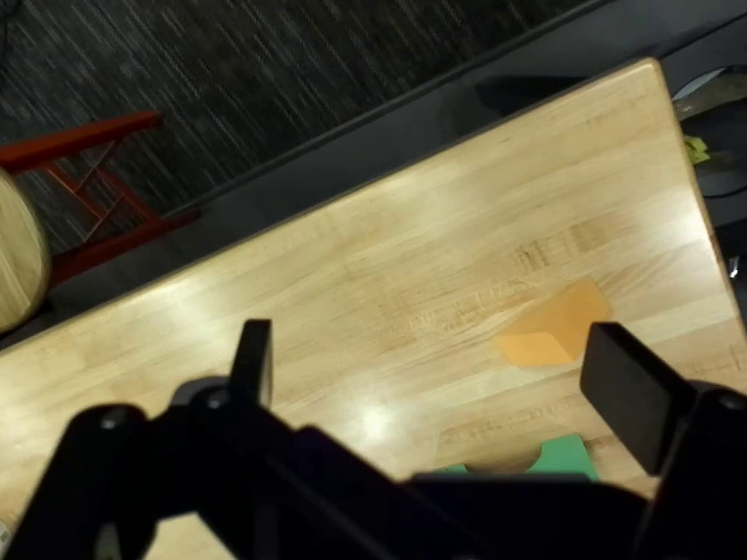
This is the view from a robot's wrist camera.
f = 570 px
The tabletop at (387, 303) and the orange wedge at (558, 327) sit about 15.3 cm from each other.
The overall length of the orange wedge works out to 10.1 cm.
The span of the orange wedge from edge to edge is 5.9 cm.
